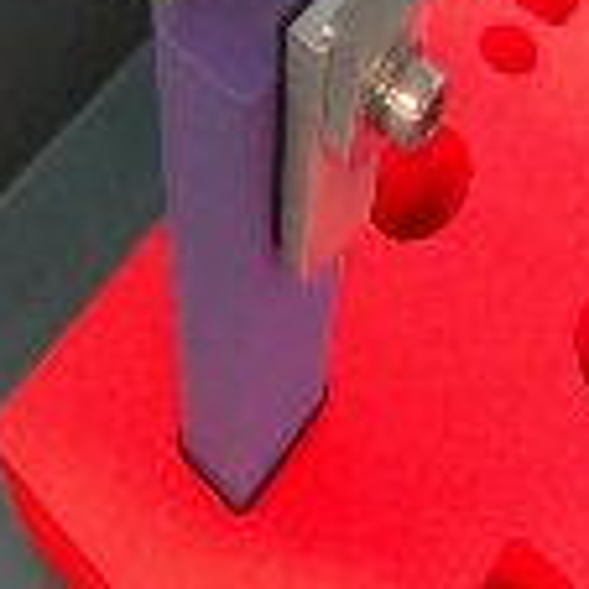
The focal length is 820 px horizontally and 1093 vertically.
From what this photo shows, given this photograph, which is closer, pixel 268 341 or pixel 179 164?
pixel 179 164

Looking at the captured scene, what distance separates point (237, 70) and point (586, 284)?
0.136 metres

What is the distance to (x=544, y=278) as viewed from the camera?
0.736 feet

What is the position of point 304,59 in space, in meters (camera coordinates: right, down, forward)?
(0.001, -0.024, 0.115)

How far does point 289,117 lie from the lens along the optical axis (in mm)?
124

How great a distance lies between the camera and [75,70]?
303mm

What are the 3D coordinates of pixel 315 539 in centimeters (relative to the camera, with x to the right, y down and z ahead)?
(0.5, 4.3, 18.7)

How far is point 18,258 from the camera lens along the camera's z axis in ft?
0.911

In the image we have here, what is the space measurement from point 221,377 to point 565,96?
0.473ft

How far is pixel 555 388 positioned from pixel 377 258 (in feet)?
0.169

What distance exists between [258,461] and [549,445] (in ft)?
0.239

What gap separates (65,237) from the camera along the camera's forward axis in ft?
0.928

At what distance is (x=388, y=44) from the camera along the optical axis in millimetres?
112

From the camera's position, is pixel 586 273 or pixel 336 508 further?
pixel 586 273

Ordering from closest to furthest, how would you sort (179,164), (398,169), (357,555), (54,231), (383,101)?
(383,101)
(179,164)
(357,555)
(398,169)
(54,231)

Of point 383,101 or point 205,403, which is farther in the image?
point 205,403

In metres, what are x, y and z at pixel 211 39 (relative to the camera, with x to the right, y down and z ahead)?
(-0.013, -0.029, 0.123)

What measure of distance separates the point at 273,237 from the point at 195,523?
2.67 inches

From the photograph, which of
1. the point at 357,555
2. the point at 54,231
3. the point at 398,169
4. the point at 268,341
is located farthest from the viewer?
the point at 54,231

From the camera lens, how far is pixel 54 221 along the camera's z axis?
286 millimetres

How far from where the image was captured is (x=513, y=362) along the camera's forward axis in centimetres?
21.2

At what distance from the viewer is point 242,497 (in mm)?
185

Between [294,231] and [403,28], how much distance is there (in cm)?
3.3
